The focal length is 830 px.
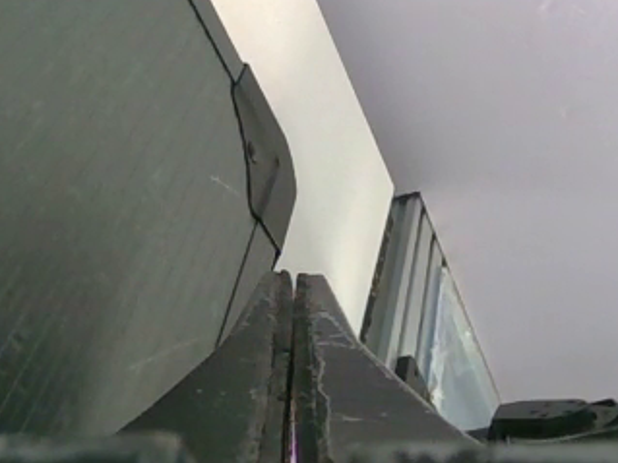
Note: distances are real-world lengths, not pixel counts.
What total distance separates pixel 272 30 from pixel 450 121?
0.271 meters

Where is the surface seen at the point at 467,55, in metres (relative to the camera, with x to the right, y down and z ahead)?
(0.135, -0.151, 0.706)

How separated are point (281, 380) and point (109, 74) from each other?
262 millimetres

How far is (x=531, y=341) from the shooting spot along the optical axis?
33.39 inches

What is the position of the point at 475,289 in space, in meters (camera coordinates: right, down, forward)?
(0.165, 0.057, 0.831)

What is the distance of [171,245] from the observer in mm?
350

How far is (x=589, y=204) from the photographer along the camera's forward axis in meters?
0.755

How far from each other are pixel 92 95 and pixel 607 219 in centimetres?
56.6

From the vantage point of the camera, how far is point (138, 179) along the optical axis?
33.8cm

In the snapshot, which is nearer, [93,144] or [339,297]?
[93,144]

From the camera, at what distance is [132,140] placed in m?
0.340

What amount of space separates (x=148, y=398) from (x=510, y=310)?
0.585 metres

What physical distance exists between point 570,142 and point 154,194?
48.4 cm

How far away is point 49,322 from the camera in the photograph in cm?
27.0

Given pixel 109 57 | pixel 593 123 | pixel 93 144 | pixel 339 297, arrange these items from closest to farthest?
pixel 93 144
pixel 109 57
pixel 339 297
pixel 593 123

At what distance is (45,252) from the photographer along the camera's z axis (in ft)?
0.906

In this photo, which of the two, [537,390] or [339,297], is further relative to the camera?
[537,390]

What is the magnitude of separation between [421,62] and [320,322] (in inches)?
24.76

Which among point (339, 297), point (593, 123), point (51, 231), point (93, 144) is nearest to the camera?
point (51, 231)

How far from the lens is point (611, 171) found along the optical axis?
0.734 metres

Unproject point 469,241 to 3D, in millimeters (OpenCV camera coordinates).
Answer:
(154, 9, 802)

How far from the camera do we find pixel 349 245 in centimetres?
55.7

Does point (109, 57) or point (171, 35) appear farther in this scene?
point (171, 35)
